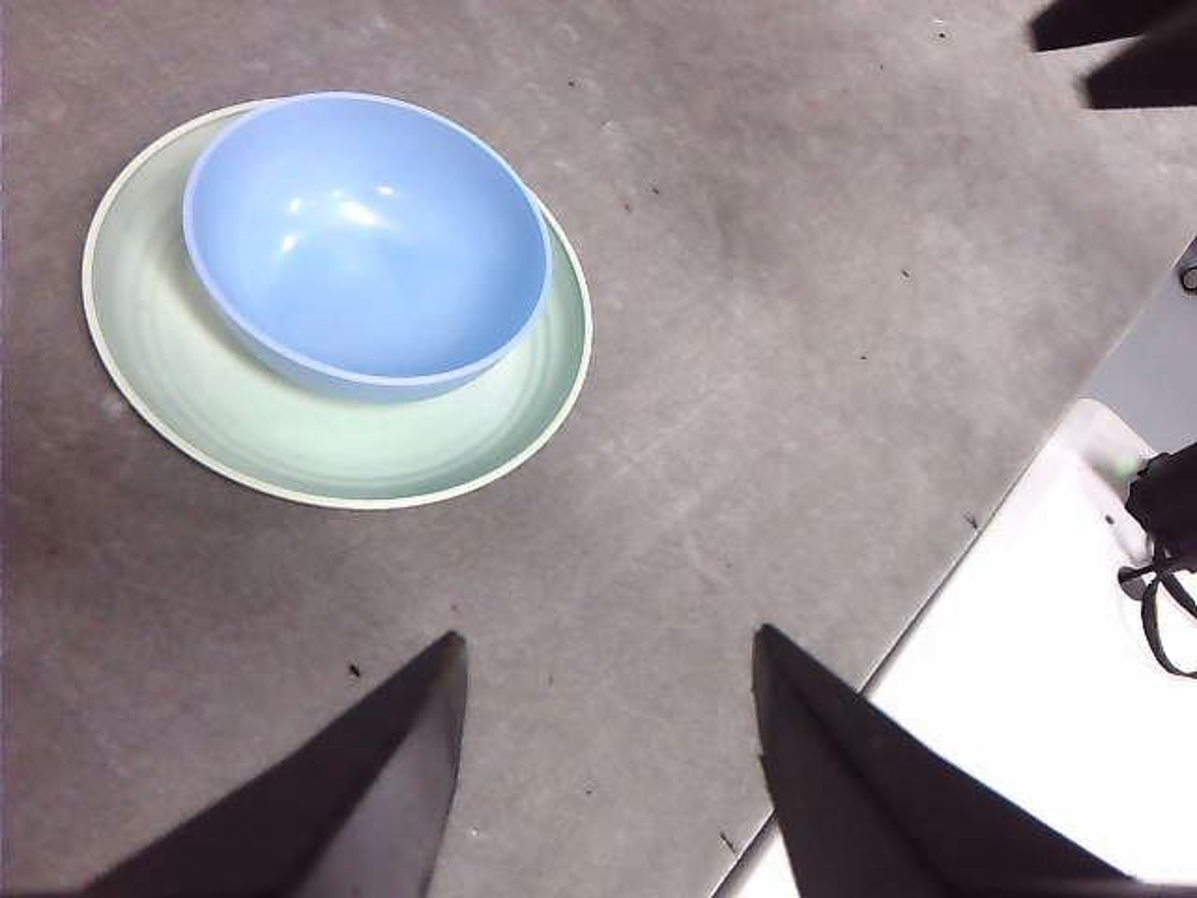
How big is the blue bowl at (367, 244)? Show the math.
Real span: about 13.7 cm
Opposite edges: (261, 108), (472, 376)
Span in the image = sqrt((472 - 261)^2 + (376 - 108)^2) = 341 px
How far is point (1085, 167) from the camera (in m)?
0.653
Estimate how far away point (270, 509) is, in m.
0.327
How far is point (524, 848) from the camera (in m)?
0.307
